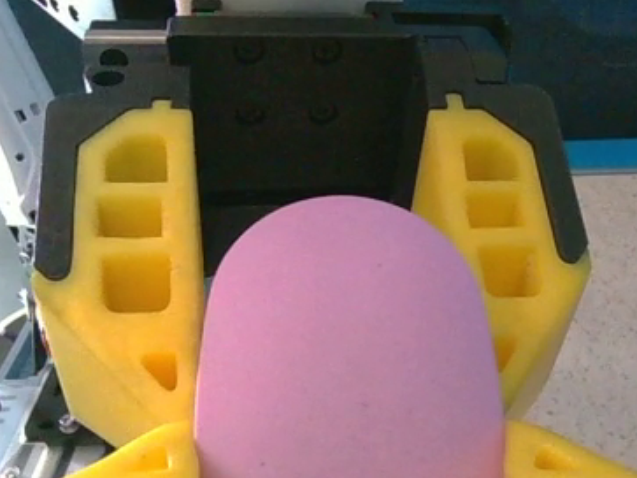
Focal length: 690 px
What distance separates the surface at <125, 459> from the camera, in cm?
8.2 cm

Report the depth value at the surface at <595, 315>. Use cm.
56.3 cm

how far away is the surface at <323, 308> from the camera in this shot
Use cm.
9.4 cm

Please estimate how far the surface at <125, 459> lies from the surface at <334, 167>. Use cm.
9.2 cm

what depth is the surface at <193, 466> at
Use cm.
8.1 cm

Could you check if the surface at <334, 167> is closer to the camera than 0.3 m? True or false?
true

